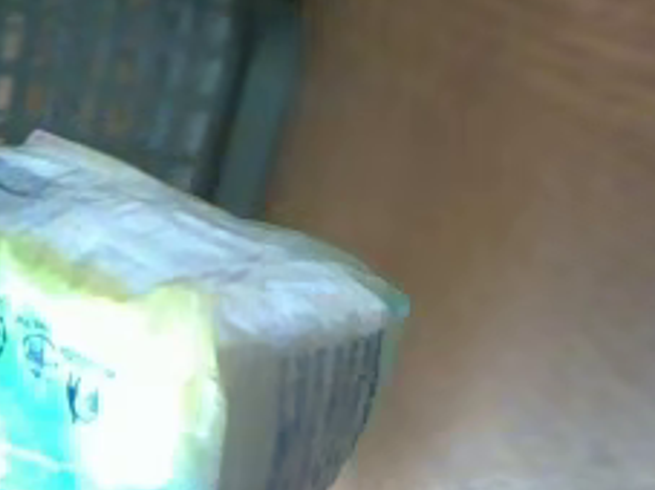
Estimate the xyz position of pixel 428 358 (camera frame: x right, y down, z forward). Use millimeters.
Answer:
(35, 41, 350)

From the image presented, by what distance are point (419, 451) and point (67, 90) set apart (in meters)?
0.30

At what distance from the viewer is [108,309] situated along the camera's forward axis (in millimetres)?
73

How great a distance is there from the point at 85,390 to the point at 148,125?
48.3cm

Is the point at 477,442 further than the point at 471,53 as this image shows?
No

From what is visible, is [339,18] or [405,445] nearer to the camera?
[405,445]

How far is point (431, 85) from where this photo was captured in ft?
1.28

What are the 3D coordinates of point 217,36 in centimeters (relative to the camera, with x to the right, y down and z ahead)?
(-6.4, -12.0, 53.7)

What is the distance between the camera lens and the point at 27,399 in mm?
82

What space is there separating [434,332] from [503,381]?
0.171 ft

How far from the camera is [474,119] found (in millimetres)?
349

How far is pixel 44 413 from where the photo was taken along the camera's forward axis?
8.1cm

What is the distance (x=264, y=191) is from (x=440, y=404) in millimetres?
285

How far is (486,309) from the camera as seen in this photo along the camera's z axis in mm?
319

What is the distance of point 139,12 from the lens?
0.52m

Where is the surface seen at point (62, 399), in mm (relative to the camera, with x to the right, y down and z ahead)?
(-23, 13, 79)

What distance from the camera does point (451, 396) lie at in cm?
32.9

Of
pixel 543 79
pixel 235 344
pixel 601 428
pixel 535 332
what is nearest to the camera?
pixel 235 344

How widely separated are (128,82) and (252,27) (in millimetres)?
80

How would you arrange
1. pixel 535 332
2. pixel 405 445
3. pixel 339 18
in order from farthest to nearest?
pixel 339 18 → pixel 405 445 → pixel 535 332

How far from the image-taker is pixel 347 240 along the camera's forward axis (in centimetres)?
44.4

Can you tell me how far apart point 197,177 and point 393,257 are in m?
0.21

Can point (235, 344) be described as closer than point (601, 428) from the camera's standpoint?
Yes
